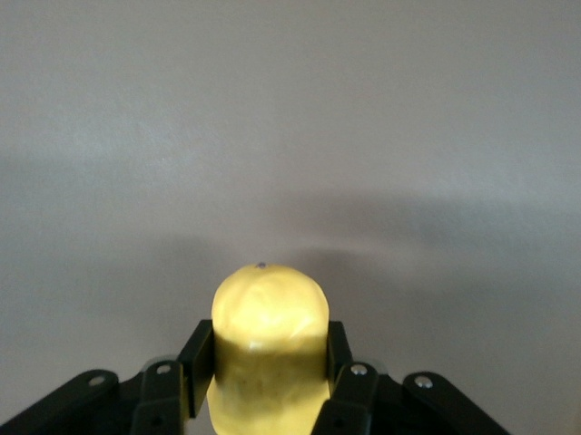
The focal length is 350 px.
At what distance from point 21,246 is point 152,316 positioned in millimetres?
106

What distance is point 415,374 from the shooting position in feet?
0.369

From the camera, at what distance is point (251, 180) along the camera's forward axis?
0.246 metres

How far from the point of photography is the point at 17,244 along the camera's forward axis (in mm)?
250

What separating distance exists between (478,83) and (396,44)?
63 millimetres

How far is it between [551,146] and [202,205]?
0.812 ft

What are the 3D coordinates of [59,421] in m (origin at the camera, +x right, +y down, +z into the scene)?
(-0.060, 0.051, 0.089)

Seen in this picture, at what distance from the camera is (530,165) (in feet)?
0.804

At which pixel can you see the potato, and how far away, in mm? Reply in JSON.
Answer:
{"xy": [269, 345], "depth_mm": 135}

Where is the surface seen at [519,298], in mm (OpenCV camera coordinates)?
(165, 56, 254)

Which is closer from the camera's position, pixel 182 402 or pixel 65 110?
pixel 182 402

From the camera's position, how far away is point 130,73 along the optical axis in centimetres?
24.0

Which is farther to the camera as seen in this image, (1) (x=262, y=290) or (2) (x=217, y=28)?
(2) (x=217, y=28)

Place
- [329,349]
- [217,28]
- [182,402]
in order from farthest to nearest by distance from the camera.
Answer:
[217,28], [329,349], [182,402]

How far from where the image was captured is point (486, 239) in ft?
0.819

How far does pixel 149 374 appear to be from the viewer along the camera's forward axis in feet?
0.369

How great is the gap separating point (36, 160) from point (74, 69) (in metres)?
0.069

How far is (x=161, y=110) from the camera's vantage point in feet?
0.793
